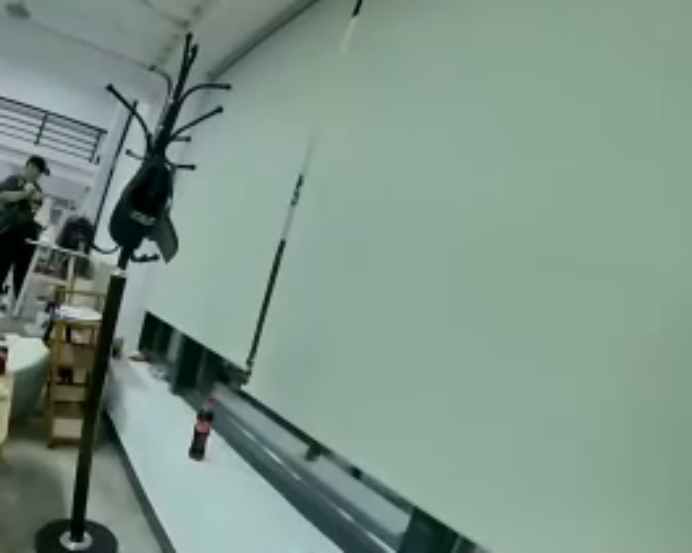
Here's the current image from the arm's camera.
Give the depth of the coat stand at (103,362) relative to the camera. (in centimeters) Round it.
I'd say 108 cm.
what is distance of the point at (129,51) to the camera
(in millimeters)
Looks like 3136 mm.
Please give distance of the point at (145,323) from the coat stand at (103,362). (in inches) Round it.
The distance is about 70 in.
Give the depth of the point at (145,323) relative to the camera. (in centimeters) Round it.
Looks like 270 cm.
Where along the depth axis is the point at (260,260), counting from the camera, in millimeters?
Approximately 1523 mm.
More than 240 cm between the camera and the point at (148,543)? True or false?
false
